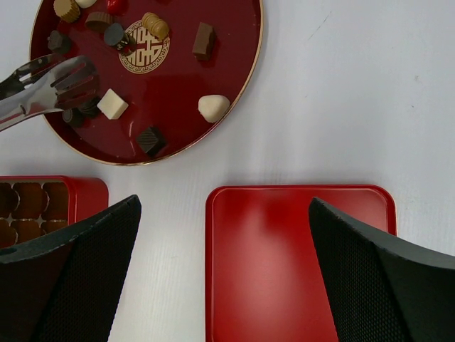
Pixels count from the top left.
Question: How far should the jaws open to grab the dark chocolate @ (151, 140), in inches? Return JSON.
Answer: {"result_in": 1.0}

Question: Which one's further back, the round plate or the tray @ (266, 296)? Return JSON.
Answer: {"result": "round plate"}

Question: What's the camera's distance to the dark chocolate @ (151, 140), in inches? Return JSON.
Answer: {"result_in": 12.3}

